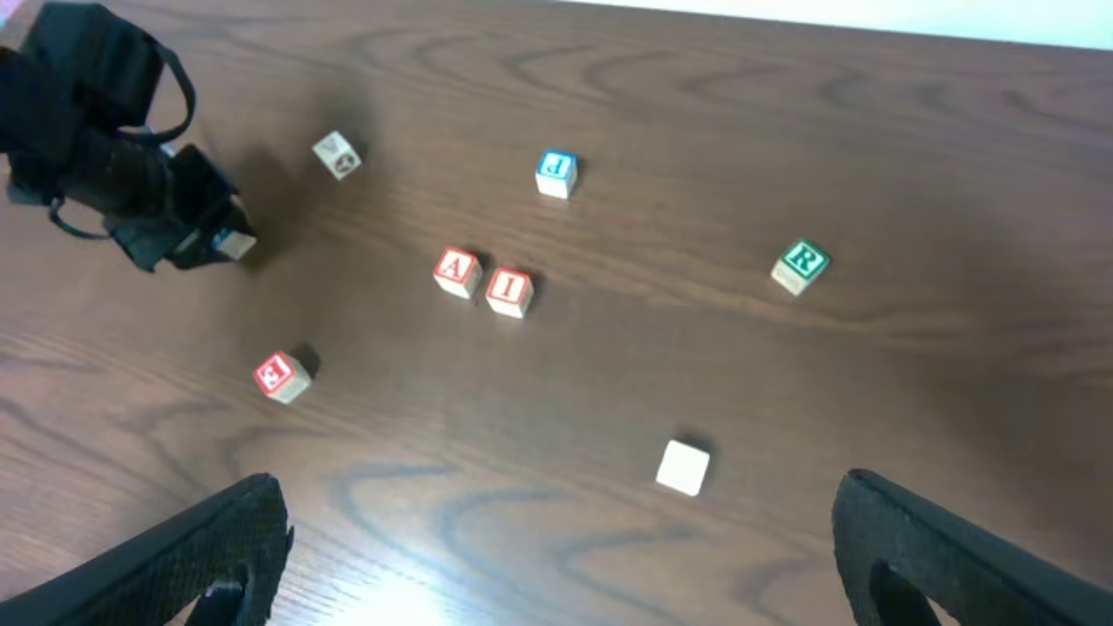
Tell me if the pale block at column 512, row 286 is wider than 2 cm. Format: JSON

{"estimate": true}

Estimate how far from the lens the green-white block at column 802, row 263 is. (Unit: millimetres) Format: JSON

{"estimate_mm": 465}

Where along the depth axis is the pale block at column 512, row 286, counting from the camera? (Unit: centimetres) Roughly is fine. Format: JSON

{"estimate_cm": 49}

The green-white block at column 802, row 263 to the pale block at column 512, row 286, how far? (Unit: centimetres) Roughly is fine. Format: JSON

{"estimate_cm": 24}

